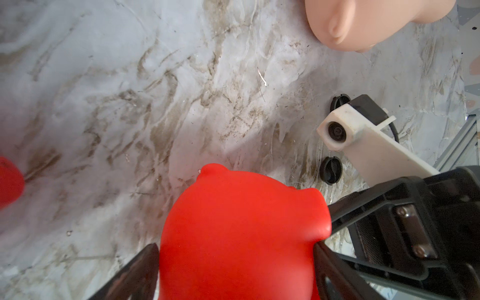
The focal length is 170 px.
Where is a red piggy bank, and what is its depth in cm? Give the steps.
Pixel: (244, 228)
Edges: (162, 231), (330, 231)
Apparent span = 330 - 162 = 168 px
Physical span ≈ 8.7 cm
Depth = focal length * physical span / apparent span = 170 * 8.7 / 168 = 8.8 cm
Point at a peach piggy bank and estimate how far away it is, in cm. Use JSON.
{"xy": [349, 24], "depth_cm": 14.0}
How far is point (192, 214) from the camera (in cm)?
8.5
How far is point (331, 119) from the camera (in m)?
0.157
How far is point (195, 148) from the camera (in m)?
0.155
